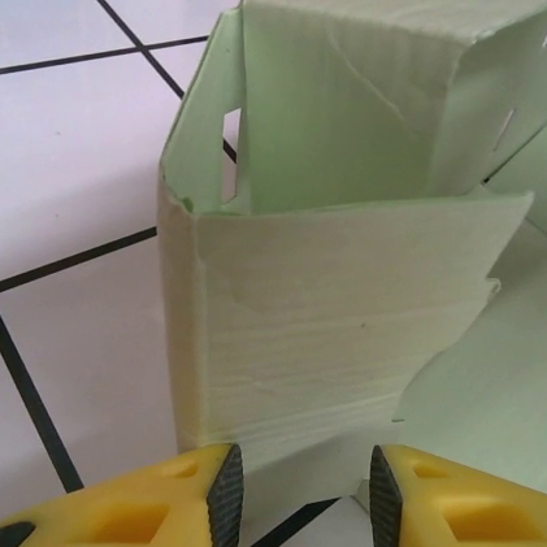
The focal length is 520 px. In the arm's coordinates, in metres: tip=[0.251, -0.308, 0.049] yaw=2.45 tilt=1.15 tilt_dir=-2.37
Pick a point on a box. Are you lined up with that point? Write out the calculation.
Box: pixel (328, 317)
Where the gripper would land, going straight down: (275, 509)
Offset right in the image ≈ -0.004 m
Offset up in the image ≈ 0.012 m
Image right, in the arm's axes = (cos(yaw), sin(yaw)) = (cos(2.45), sin(2.45)) = (-0.770, 0.638)
Image up, in the arm's axes = (-sin(yaw), cos(yaw)) = (-0.638, -0.770)
Move = offset right × image right + offset up × image up = -0.004 × (-0.770, 0.638) + 0.012 × (-0.638, -0.770) = (-0.005, -0.012) m
Target = tip + move = (0.251, -0.308) + (-0.005, -0.012) = (0.246, -0.320) m
Distance to move = √((-0.005)² + (-0.012)²) = 0.013 m
Lined up (within 0.02 m)? 0.013 < 0.02, so yes
